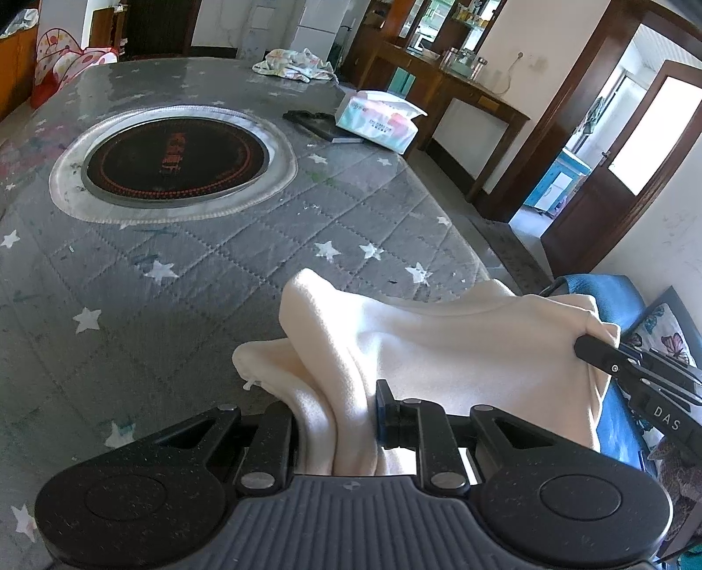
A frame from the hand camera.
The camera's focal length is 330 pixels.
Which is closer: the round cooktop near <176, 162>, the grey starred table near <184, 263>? The grey starred table.
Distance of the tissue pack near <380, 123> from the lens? About 17.3 in.
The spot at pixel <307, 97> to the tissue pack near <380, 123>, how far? About 9.0 in.
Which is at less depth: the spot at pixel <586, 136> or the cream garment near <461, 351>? The cream garment near <461, 351>.
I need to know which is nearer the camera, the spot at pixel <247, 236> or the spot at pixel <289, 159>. The spot at pixel <247, 236>.
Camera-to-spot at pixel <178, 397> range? About 6.5 in.
